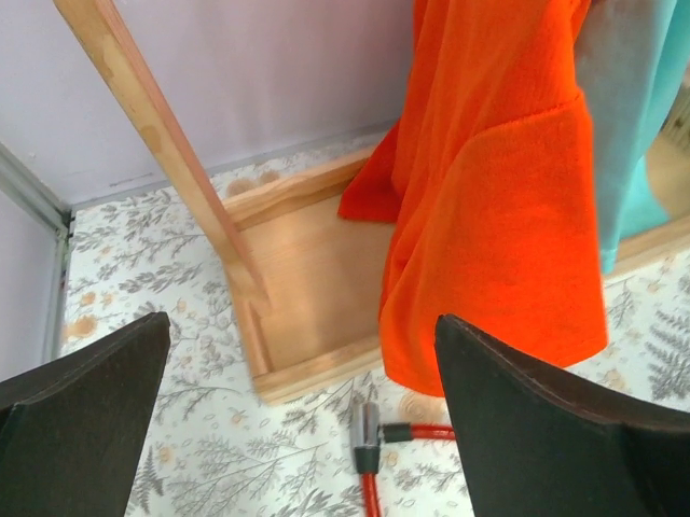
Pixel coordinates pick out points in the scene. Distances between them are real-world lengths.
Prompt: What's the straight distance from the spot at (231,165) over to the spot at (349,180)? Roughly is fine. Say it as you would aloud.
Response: one hundred eighty-five millimetres

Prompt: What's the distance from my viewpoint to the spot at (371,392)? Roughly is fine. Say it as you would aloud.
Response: four hundred fifty-four millimetres

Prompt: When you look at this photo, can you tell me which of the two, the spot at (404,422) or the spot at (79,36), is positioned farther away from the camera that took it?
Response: the spot at (404,422)

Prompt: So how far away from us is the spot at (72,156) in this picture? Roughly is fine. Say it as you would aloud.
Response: five hundred seventy-seven millimetres

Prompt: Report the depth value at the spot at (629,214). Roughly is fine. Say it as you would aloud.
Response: five hundred fourteen millimetres

